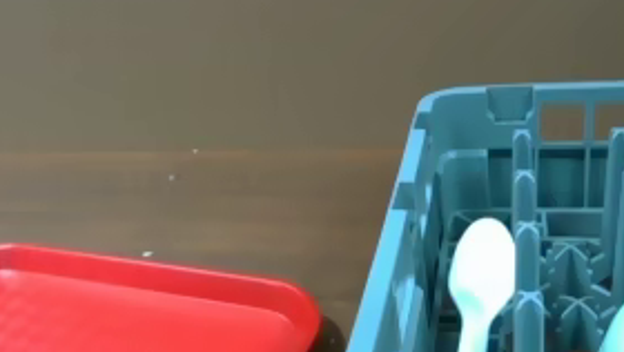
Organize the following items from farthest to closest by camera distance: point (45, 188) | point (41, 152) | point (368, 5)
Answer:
point (41, 152) > point (45, 188) > point (368, 5)

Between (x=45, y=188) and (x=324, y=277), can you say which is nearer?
(x=324, y=277)

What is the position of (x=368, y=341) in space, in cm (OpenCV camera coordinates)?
(2.0, 5.7, 24.7)

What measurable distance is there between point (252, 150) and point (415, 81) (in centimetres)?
16.4

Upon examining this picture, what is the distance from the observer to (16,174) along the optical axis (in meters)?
0.69

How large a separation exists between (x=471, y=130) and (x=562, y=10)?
0.18 meters

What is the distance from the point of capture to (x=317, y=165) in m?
0.62

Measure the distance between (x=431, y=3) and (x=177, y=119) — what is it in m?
0.26

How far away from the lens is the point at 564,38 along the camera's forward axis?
22.34 inches

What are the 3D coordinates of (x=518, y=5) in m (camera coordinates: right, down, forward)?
(0.162, -0.134, 0.566)

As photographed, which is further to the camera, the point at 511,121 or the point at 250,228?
the point at 250,228

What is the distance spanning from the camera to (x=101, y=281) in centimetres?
49.0

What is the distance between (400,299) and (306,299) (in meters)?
0.14

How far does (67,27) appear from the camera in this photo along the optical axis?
26.54 inches

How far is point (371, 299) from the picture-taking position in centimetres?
26.9

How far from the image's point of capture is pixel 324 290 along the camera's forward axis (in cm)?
45.4

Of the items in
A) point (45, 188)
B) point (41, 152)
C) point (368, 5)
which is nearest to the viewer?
point (368, 5)

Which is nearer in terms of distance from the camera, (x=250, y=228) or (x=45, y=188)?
(x=250, y=228)

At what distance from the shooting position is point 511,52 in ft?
1.91

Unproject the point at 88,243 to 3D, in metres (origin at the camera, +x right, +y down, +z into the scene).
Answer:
(-0.169, 0.052, 0.550)

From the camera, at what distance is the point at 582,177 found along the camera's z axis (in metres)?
0.45

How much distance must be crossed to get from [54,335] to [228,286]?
110 millimetres

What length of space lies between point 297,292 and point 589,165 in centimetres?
19.6
